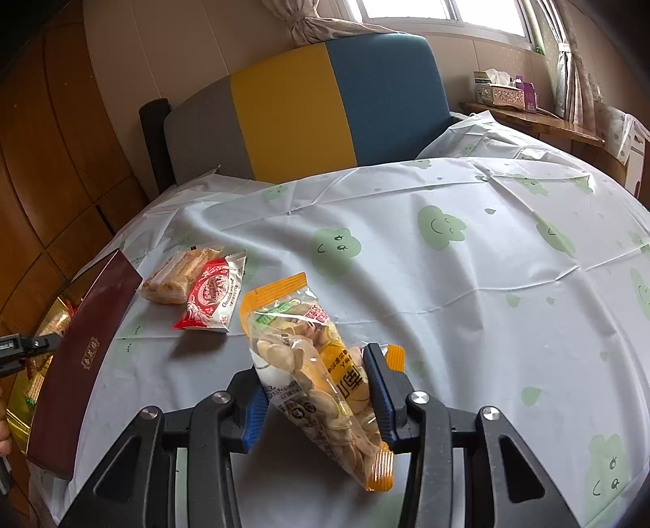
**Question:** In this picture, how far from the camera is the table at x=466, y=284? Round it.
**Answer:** Looks like 14 centimeters.

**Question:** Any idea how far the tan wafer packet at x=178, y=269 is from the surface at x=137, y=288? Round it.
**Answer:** Around 11 centimeters.

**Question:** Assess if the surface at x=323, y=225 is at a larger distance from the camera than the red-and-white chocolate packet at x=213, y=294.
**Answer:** yep

